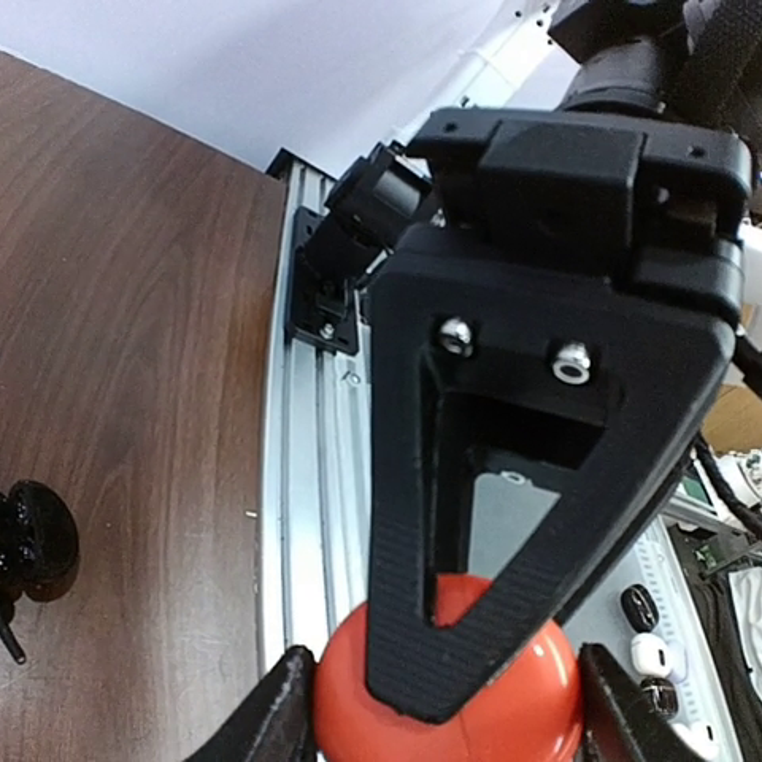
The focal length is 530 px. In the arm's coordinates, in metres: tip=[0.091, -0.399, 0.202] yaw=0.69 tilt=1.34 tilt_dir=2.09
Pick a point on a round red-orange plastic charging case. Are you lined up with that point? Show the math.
Round red-orange plastic charging case: pixel (529, 723)
Where the gripper would land if lowered vertically: (445, 673)
Offset right in the image ≈ 0.005 m
Offset up in the image ≈ -0.013 m
Image right, in the arm's axes = (cos(yaw), sin(yaw)) = (cos(0.69), sin(0.69)) = (0.771, 0.637)
Image up, in the arm's axes = (-sin(yaw), cos(yaw)) = (-0.637, 0.771)
Move = offset right × image right + offset up × image up = 0.005 × (0.771, 0.637) + (-0.013) × (-0.637, 0.771) = (0.012, -0.007) m
Goal = tip + move = (0.091, -0.399) + (0.012, -0.007) = (0.103, -0.406) m
Length of the move = √(0.012² + (-0.007)²) = 0.014 m
Lined up (within 0.02 m)? 0.014 < 0.02, so yes
